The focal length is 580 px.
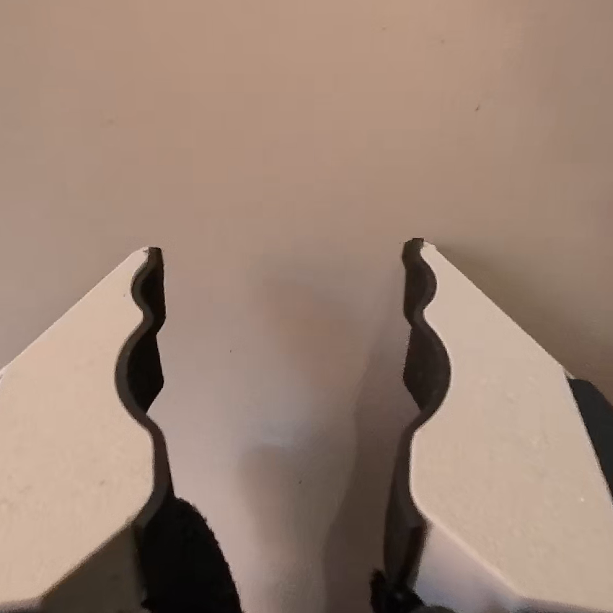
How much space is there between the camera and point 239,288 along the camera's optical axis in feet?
0.574

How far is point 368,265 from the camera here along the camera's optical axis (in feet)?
0.525

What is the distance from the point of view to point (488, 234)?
149 millimetres

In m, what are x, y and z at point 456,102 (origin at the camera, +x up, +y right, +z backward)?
(0.057, 0.041, -0.164)

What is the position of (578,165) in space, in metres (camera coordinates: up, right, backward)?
(0.035, 0.066, -0.145)

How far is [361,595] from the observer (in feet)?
0.445

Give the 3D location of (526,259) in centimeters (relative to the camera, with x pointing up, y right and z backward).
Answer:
(1.1, 5.3, -14.3)

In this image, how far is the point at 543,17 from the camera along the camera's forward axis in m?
0.160

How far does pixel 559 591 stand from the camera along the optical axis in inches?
2.48

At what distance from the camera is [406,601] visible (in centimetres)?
13.0

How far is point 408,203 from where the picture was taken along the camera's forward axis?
0.160 metres

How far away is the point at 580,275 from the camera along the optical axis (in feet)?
0.451
